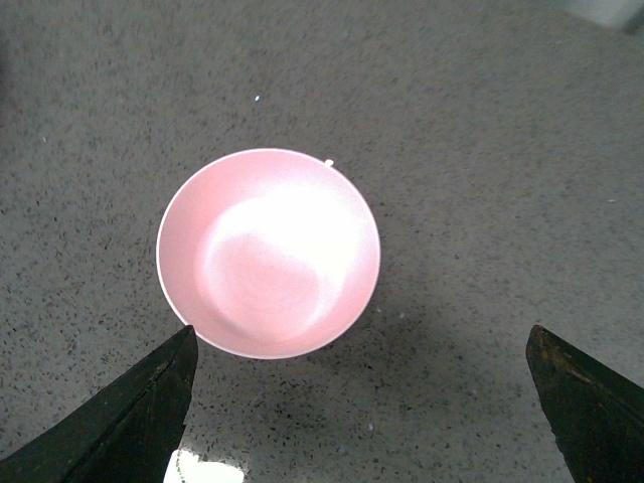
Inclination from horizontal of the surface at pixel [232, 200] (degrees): 66°
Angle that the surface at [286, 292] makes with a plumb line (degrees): 86°
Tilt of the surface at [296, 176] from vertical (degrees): 25°
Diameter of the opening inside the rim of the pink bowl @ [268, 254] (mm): 115 mm
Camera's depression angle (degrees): 68°
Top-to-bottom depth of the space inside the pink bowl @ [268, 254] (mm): 44 mm
